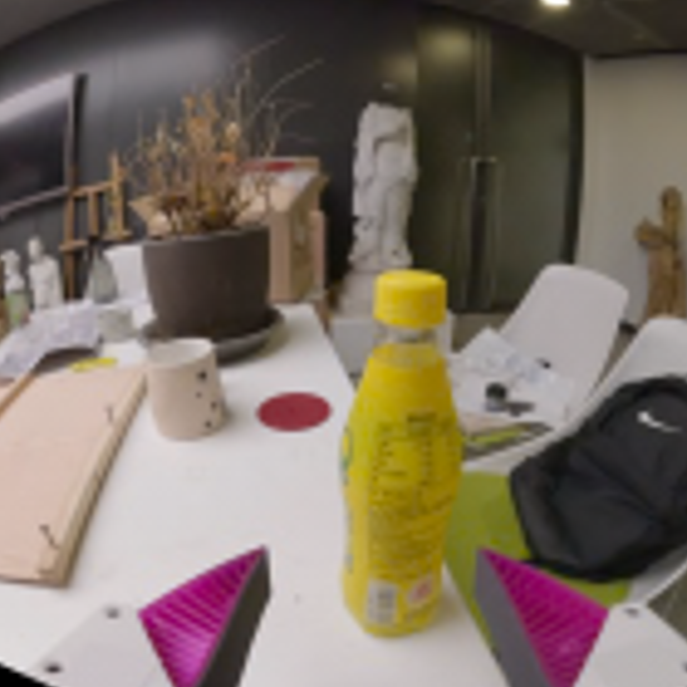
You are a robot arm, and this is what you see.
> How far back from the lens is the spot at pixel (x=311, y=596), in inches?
Roughly 10.5 inches.
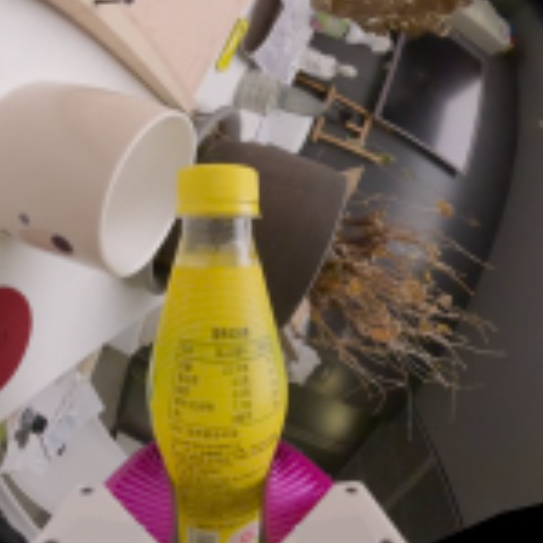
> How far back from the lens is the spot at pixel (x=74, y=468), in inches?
Roughly 30.7 inches.
